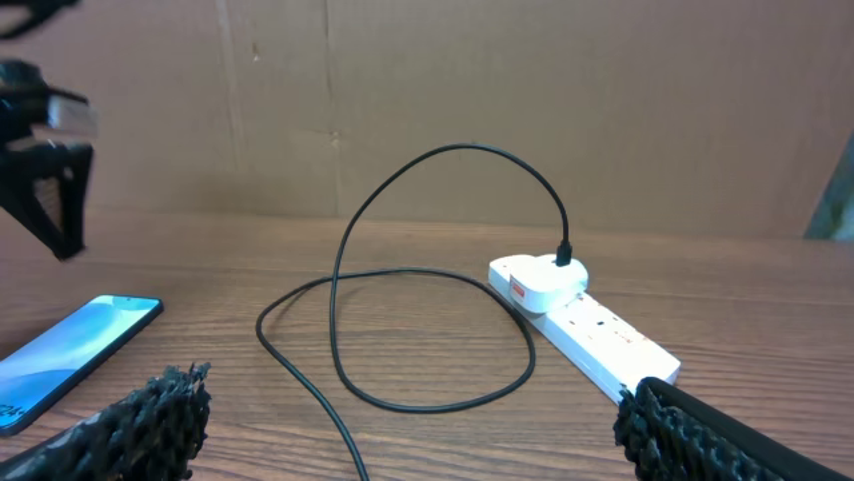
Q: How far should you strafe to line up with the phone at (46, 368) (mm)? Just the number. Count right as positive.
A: -305
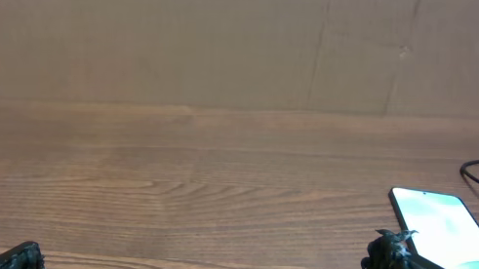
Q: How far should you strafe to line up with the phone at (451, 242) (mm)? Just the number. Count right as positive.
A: 254
